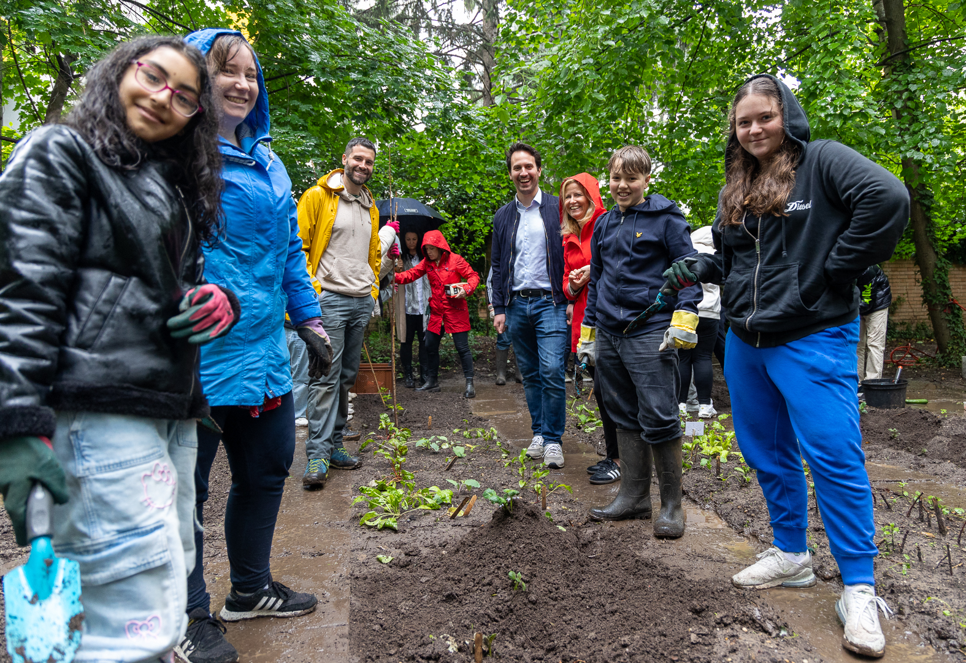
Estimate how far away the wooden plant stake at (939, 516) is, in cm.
293.2
